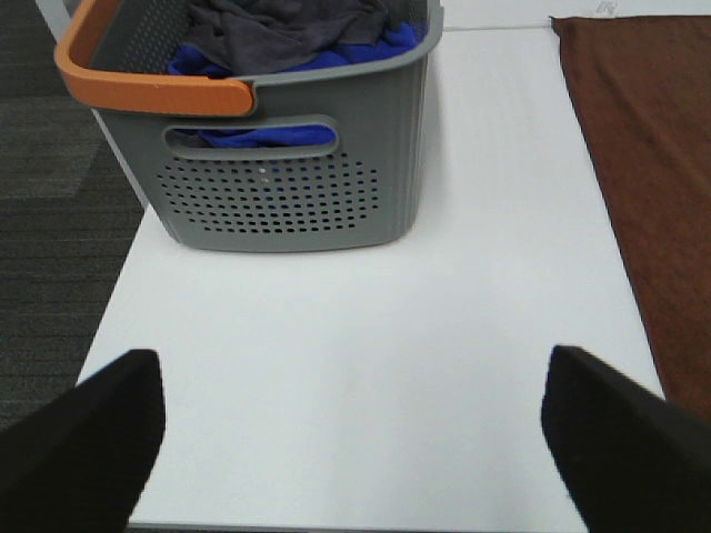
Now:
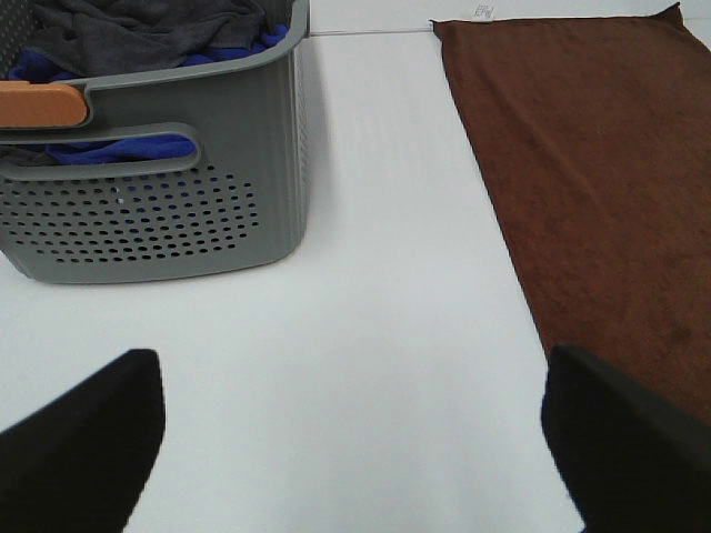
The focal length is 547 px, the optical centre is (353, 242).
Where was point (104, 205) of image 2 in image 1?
[251, 184]
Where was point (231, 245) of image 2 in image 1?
[351, 225]
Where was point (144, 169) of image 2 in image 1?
[289, 154]
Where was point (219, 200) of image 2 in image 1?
[347, 184]
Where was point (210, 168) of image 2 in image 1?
[343, 155]
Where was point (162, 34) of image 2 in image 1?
[296, 32]
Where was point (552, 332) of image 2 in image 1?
[659, 330]
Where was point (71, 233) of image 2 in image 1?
[220, 206]
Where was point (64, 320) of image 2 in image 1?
[207, 281]
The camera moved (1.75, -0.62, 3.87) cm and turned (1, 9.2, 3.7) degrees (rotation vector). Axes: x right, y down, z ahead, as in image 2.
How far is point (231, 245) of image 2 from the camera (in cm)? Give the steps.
Same point in image 1: (351, 225)
Lens distortion: small
With the camera's turn undone = (351, 225) rotated by (-1, -9.2, -3.7) degrees = (262, 237)
Shift in x = 262 - 231 = 31 px
Pixels from centre = 262 - 353 = -91 px
Depth = (focal length * move right - pixels from centre * move ahead) / shift = (547 * 1.75 - (-91) * 3.87) / 31 = (957.25 - (-352.17)) / 31 = 1309.42 / 31 = 42.2 cm
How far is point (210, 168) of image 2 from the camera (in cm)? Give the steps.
Same point in image 1: (343, 155)
Lens distortion: small
With the camera's turn undone = (343, 155) rotated by (-1, -9.2, -3.7) degrees = (249, 167)
Shift in x = 249 - 210 = 39 px
Pixels from centre = 249 - 353 = -104 px
Depth = (focal length * move right - pixels from centre * move ahead) / shift = (547 * 1.75 - (-104) * 3.87) / 39 = (957.25 - (-402.48)) / 39 = 1359.73 / 39 = 34.9 cm
